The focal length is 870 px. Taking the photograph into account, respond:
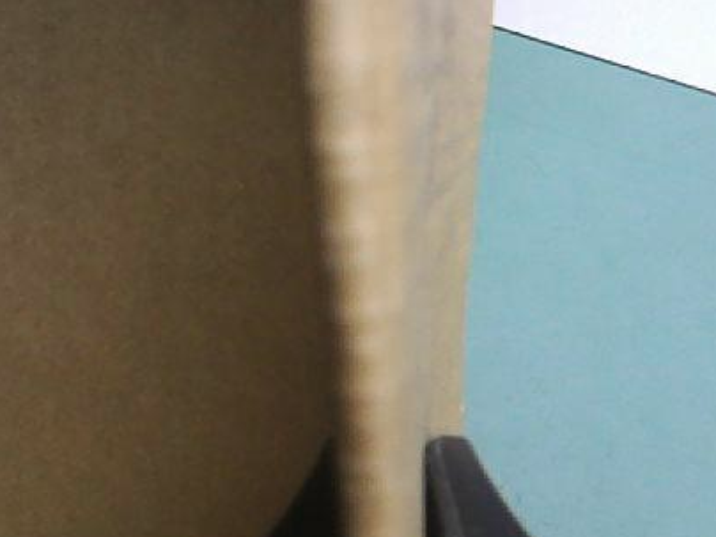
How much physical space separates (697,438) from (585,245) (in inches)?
4.04

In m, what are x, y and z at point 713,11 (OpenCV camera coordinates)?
(0.201, -0.145, 0.492)

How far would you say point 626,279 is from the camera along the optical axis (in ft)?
1.363

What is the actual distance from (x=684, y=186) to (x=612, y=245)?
2.11 inches

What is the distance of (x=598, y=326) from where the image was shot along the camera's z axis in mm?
404

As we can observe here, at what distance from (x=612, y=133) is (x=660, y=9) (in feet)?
0.306

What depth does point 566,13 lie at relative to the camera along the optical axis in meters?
0.488

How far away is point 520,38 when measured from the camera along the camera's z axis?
478 millimetres

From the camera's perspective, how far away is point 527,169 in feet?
1.446

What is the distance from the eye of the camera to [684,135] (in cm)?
45.3

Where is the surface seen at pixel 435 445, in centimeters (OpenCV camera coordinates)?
(1.0, 2.3, 11.4)

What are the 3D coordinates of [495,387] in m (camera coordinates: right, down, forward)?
(0.061, 0.053, 0.389)

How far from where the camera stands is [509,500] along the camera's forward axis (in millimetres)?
367

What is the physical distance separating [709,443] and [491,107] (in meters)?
0.197

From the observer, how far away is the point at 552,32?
18.97 inches

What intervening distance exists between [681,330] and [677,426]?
46mm

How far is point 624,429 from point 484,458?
64 millimetres

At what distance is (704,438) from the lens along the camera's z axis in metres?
0.382

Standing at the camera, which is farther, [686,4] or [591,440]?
[686,4]
